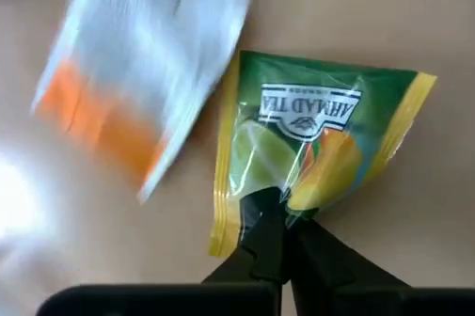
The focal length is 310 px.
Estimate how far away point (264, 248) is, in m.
0.07
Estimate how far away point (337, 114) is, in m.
0.09
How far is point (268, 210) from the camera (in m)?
0.10
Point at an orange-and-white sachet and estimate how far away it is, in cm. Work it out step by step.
Location: (129, 94)
Opposite edges: (61, 25), (203, 105)
Size in the image = √((203 − 61)² + (105 − 25)²) = 163 px
Real size ≈ 5.6 cm
Distance from the camera = focal length × real size ÷ size in the image = 310 × 5.6 ÷ 163 = 10.7 cm
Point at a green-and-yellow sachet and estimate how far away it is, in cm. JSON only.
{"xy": [312, 132], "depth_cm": 9.2}
